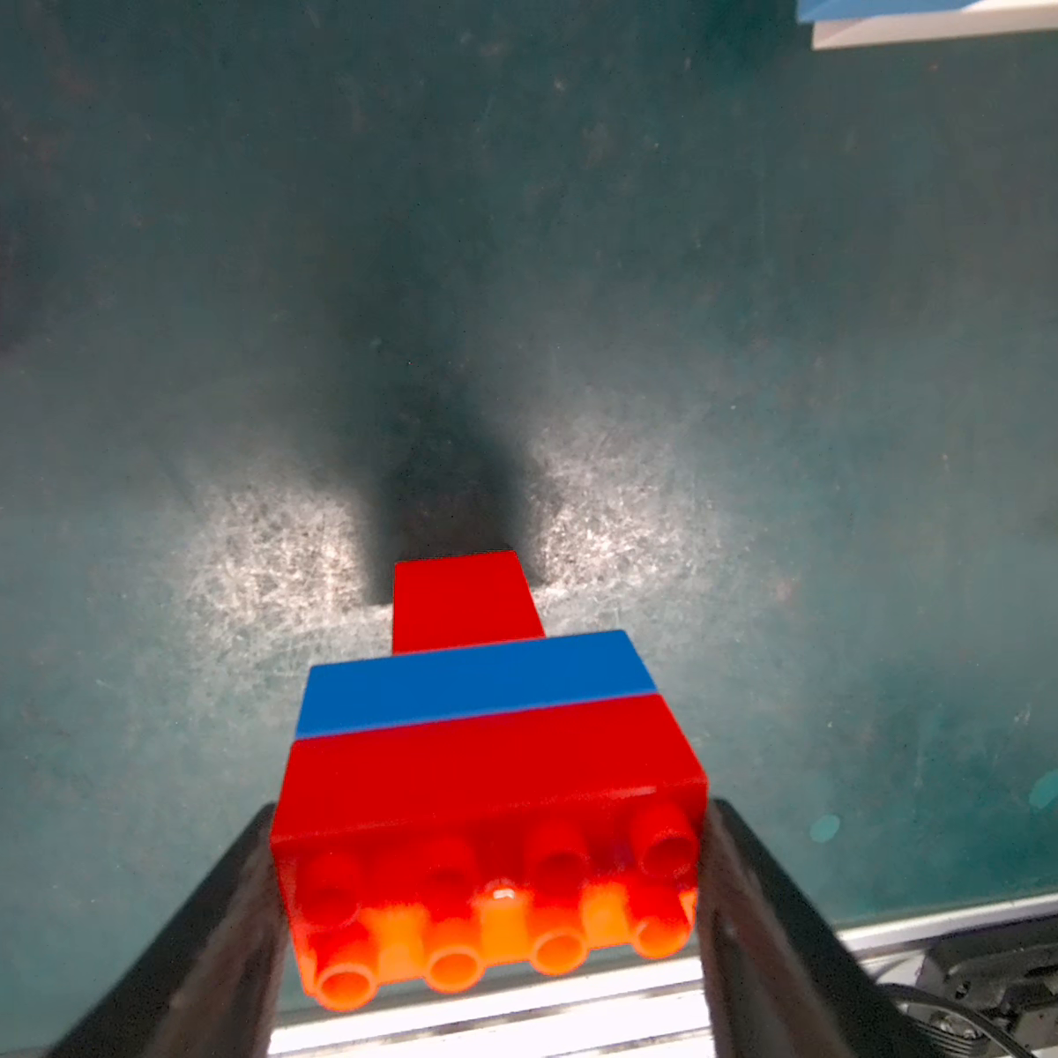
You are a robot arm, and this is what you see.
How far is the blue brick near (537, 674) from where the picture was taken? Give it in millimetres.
99
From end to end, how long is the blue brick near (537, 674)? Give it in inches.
2.2
